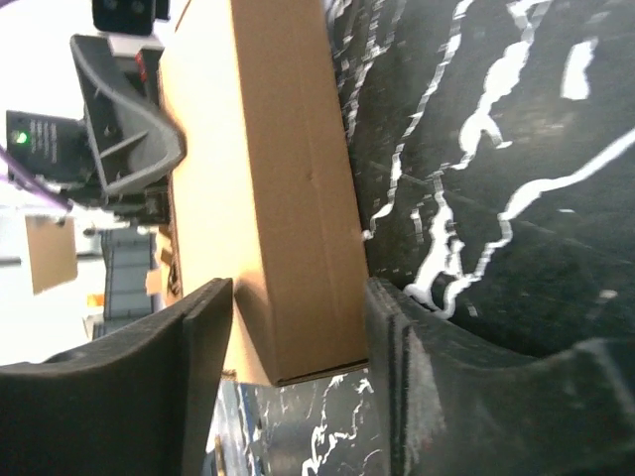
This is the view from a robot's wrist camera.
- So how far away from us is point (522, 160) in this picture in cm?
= 9.3
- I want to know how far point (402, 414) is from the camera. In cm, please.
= 9.2
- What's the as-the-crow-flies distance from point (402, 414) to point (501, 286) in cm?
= 4.1
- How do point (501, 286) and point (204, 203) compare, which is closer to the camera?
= point (501, 286)
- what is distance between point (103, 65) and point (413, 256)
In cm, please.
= 22.4
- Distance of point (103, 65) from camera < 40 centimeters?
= Yes
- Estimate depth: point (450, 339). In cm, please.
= 8.2
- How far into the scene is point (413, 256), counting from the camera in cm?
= 13.6
